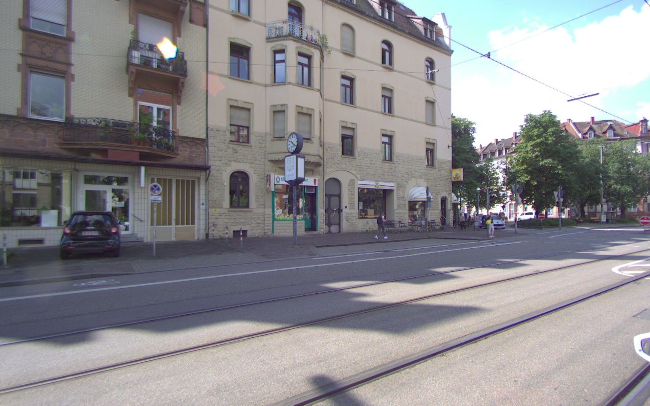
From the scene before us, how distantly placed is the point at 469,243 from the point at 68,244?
16.5m

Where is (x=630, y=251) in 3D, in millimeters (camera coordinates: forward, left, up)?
(12043, -10964, -1588)

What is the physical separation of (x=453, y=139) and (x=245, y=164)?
82.6ft

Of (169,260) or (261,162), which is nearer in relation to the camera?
(169,260)

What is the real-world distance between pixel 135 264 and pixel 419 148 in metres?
22.5

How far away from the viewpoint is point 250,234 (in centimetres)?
1871

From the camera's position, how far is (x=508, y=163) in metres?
41.5

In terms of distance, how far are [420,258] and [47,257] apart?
12.1 m

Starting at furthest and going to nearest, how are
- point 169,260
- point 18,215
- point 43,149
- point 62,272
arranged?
point 18,215, point 43,149, point 169,260, point 62,272

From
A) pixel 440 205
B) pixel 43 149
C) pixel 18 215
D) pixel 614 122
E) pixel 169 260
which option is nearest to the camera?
pixel 169 260

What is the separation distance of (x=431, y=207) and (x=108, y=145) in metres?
22.8

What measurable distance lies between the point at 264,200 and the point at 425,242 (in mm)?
9297

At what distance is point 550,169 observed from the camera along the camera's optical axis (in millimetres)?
37887

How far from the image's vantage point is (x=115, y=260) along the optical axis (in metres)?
10.5

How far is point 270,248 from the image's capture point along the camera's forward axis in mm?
14046

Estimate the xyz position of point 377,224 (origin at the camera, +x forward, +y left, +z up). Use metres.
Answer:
(19.84, -2.98, -1.10)

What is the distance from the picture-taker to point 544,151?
128 ft

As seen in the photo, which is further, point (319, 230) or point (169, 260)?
point (319, 230)

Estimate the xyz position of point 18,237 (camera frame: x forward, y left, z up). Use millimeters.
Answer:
(13236, 12283, -1218)

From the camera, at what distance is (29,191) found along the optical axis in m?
17.5

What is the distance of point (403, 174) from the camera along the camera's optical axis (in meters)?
26.2

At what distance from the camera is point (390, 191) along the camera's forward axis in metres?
25.5

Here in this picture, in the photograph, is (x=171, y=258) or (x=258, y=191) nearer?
(x=171, y=258)
